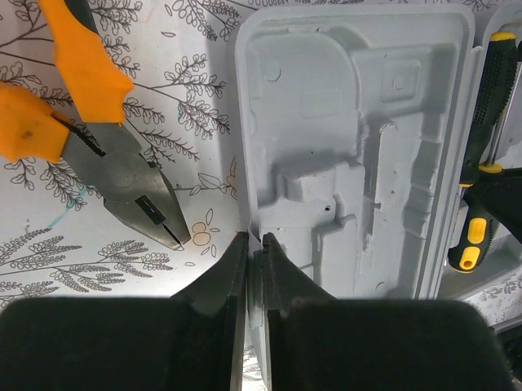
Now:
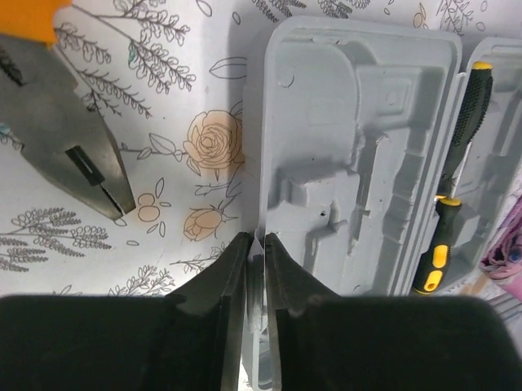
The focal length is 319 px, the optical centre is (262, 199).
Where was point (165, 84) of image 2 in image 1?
[209, 131]
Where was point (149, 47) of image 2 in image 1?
[194, 104]
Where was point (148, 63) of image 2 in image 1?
[194, 117]
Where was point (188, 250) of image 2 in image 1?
hidden
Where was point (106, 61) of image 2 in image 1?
[161, 121]
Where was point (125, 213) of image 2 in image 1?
[182, 243]
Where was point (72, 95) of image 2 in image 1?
[138, 157]
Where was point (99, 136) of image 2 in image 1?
[159, 185]
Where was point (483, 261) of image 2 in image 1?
out of view
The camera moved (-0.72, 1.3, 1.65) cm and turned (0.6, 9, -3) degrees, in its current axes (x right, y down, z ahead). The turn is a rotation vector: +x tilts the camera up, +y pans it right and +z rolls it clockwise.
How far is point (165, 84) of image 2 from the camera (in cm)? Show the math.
Match in image 1: (209, 131)
Lens distortion: small
Corrected for the turn = (209, 131) rotated by (-0.6, -9, 3) degrees = (160, 128)
Disparity in y = 128 - 84 = 44 px
Pixels from centre = 128 - 199 = -71 px
Depth = (focal length * move down - pixels from centre * move ahead) / disparity = (319 * 1.3 - (-71) * 1.65) / 44 = (414.7 - (-117.15)) / 44 = 531.85 / 44 = 12.1 cm
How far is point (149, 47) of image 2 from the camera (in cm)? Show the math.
Match in image 1: (194, 104)
Lens distortion: small
Corrected for the turn = (194, 104) rotated by (-0.6, -9, 3) degrees = (145, 98)
Disparity in y = 98 - 47 = 51 px
Pixels from centre = 98 - 199 = -101 px
Depth = (focal length * move down - pixels from centre * move ahead) / disparity = (319 * 1.3 - (-101) * 1.65) / 51 = (414.7 - (-166.65)) / 51 = 581.35 / 51 = 11.4 cm
